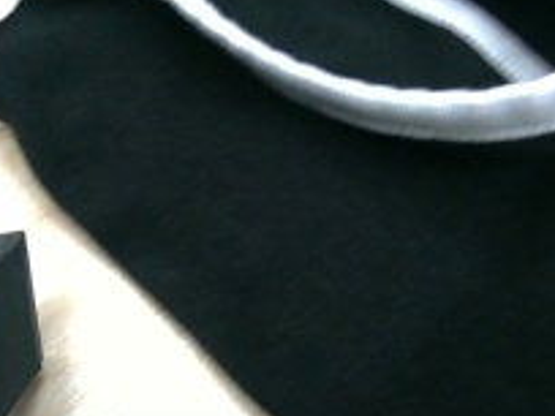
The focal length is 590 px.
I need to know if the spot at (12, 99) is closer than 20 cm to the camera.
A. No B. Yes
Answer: B
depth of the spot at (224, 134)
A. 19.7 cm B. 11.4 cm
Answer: B
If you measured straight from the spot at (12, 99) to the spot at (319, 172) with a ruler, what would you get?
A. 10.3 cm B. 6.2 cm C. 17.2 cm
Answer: B
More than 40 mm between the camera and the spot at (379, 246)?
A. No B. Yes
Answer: B
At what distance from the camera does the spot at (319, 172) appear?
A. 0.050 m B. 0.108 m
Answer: B
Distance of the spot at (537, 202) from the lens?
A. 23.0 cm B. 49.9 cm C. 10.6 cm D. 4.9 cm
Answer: C
